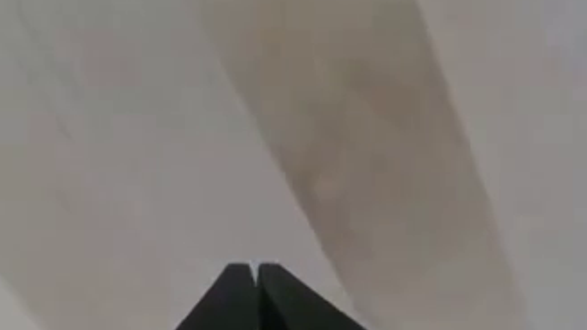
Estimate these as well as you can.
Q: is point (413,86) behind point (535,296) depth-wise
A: no
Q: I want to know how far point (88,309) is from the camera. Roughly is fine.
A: about 7 inches
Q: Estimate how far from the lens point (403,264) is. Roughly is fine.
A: about 7 inches
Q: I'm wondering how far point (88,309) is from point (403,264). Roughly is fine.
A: about 4 inches
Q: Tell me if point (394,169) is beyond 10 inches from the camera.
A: no
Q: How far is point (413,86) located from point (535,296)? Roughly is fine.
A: about 3 inches
